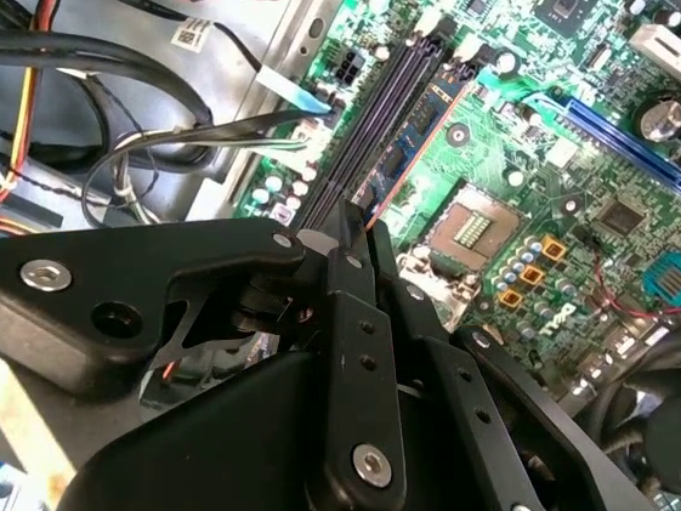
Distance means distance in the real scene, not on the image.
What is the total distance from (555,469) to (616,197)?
0.686ft

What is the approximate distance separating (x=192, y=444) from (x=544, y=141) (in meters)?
0.233

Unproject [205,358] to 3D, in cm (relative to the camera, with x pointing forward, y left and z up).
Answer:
(32.0, 9.0, -6.9)

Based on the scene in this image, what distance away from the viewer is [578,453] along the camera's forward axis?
89 mm

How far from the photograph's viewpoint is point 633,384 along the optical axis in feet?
0.798

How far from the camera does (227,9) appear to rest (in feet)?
0.735

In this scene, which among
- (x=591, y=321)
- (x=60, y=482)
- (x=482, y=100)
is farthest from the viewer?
(x=591, y=321)

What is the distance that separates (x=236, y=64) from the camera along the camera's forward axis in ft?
0.774

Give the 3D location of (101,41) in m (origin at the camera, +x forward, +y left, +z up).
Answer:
(0.178, 0.091, 0.081)

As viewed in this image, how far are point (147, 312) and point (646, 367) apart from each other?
0.258 m

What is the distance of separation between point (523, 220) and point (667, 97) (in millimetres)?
86

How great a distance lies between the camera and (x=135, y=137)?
0.185 meters

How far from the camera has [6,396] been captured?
6.4 cm

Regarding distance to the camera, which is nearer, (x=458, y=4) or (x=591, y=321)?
(x=458, y=4)

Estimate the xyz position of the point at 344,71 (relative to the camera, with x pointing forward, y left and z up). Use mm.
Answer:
(217, -2, 84)

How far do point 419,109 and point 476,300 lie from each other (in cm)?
12.2

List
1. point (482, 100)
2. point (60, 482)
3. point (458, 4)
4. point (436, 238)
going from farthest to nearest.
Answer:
point (436, 238) → point (482, 100) → point (458, 4) → point (60, 482)

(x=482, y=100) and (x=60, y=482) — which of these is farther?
(x=482, y=100)

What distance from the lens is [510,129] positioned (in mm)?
238

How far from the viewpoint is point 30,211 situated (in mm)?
210

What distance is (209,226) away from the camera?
100mm

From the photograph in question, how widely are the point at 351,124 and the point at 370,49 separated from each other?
3.5 cm

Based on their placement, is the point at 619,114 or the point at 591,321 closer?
the point at 619,114
